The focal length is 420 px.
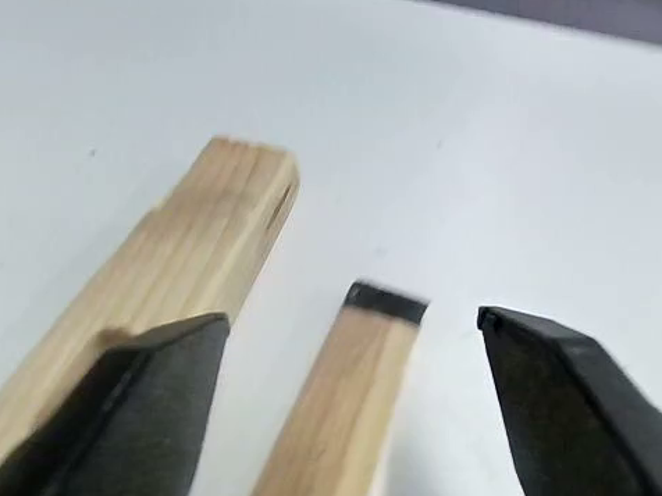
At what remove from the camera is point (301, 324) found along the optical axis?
0.138 m

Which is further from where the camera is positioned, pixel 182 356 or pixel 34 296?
pixel 34 296

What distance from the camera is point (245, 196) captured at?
146mm

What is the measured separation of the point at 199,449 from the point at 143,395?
0.027 meters

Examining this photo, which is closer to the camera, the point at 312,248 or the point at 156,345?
the point at 156,345

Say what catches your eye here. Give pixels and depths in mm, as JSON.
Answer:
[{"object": "short crossbar", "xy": [330, 436], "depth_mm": 100}, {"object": "loose leg", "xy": [136, 309], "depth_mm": 118}]

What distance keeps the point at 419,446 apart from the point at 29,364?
0.102 m

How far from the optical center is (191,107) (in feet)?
0.710

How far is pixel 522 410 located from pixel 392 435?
1.96 inches

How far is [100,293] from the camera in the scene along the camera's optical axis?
121mm

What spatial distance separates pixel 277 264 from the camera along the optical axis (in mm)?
155

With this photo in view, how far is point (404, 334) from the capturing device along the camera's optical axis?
117 millimetres

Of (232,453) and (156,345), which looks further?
(232,453)

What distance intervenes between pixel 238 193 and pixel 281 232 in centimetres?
2.5

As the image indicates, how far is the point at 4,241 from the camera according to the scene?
0.529 ft

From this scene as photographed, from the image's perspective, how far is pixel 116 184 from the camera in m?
0.180

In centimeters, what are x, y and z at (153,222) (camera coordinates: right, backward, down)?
(-5.5, -13.8, -0.8)

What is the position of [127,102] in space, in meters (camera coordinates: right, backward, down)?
(-0.097, -0.218, -0.070)
